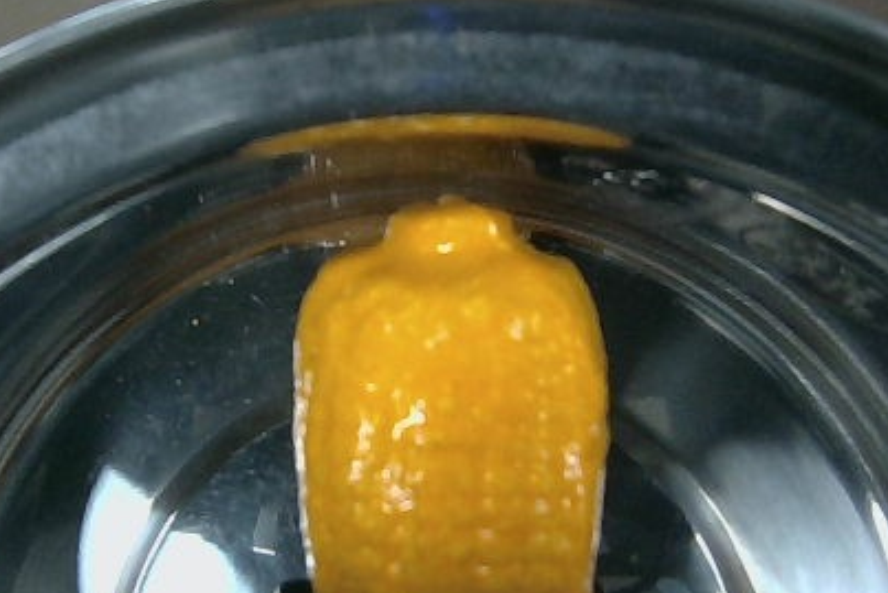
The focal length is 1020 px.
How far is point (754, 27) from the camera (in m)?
0.12
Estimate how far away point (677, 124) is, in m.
0.13
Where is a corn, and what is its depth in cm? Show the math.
Position in the image: (452, 497)
Edge pixels: (300, 499), (602, 499)
Size in pixels = 602 - 300 = 302 px
Actual size ≈ 4.1 cm
Distance = focal length · actual size / size in pixels = 1020 · 4.1 / 302 = 13.8 cm
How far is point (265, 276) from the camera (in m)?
0.19
